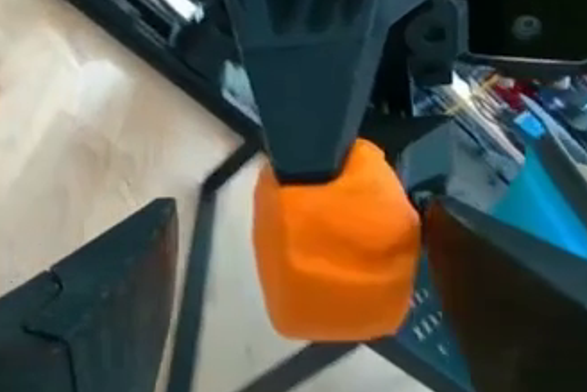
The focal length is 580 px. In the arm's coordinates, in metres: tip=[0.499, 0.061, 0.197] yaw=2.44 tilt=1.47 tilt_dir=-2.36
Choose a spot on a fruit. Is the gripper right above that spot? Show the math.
Fruit: pixel (335, 242)
Spot straight below the gripper: (300, 219)
Error right in the image ≈ 0.007 m
Error up in the image ≈ -0.003 m
Image right, in the arm's axes = (cos(yaw), sin(yaw)) = (cos(2.44), sin(2.44)) = (-0.764, 0.645)
Image up, in the arm's axes = (-sin(yaw), cos(yaw)) = (-0.645, -0.764)
Move = error right · image right + error up · image up = 0.007 · (-0.764, 0.645) + (-0.003) · (-0.645, -0.764) = (-0.003, 0.007) m
New position = tip + move = (0.499, 0.061) + (-0.003, 0.007) = (0.496, 0.068) m
Distance to move = √((-0.003)² + 0.007²) = 0.008 m
Lined up (within 0.02 m)? 0.008 < 0.02, so yes
